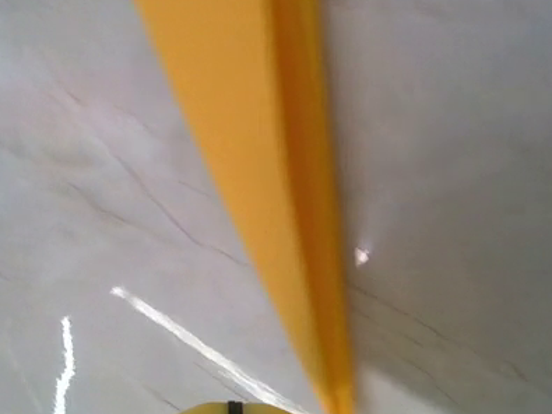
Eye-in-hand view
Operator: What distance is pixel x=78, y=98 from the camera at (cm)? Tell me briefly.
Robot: The camera sees pixel x=78, y=98 at a depth of 12.7 cm.
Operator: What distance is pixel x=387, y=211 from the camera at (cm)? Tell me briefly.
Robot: The camera sees pixel x=387, y=211 at a depth of 9.4 cm.
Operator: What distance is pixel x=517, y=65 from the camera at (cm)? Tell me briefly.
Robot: The camera sees pixel x=517, y=65 at a depth of 7.8 cm.
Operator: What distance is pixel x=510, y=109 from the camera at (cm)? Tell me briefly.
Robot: The camera sees pixel x=510, y=109 at a depth of 8.0 cm.
